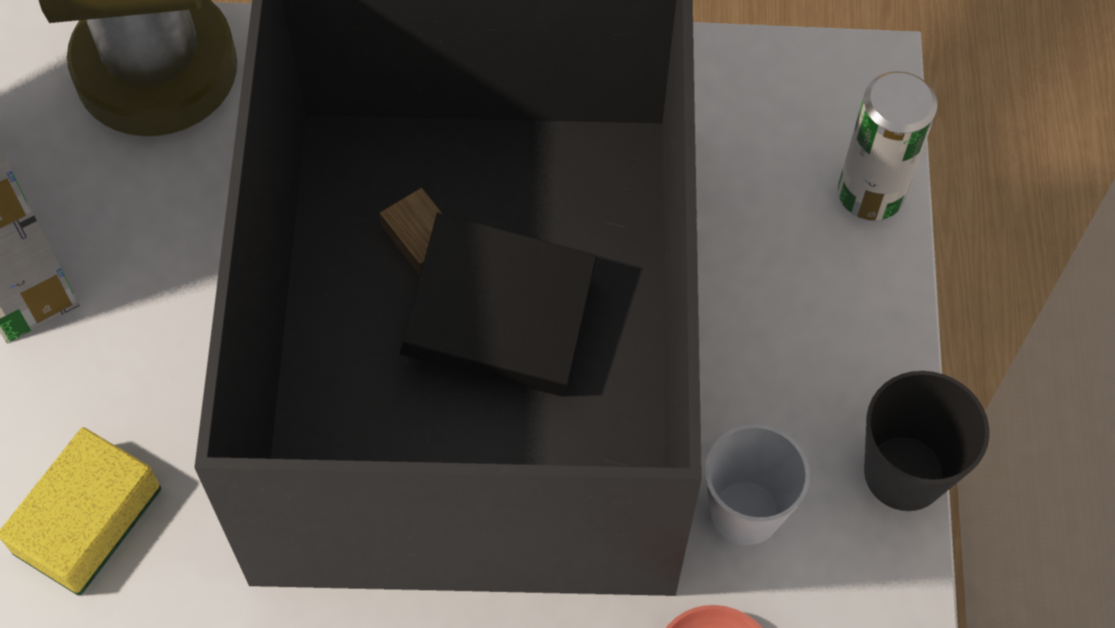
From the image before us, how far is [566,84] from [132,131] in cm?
34.8

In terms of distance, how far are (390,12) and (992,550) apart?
1.135 m

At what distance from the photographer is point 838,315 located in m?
1.331

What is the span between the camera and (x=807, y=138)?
140.4 cm

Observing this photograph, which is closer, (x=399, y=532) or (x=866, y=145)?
(x=399, y=532)

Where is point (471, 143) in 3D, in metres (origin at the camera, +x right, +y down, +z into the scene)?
(-0.068, -0.136, 1.396)

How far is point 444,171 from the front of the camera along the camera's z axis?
138.3 centimetres

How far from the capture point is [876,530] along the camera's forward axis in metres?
1.253

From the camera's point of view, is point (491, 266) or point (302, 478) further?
point (491, 266)

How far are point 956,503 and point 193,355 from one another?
1259mm

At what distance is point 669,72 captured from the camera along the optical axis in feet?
4.355

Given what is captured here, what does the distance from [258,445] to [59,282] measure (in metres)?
0.210

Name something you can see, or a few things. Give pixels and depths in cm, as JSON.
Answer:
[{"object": "cup", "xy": [921, 438], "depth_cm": 127.7}, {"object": "can", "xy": [886, 145], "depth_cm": 127.1}]

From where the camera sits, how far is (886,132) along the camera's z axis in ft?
4.128

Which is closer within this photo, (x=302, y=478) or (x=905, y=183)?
(x=302, y=478)

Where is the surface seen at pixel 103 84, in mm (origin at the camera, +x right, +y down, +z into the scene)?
(-358, -181, 1380)

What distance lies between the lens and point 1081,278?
5.770 ft

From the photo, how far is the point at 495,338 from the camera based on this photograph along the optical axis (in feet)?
4.169
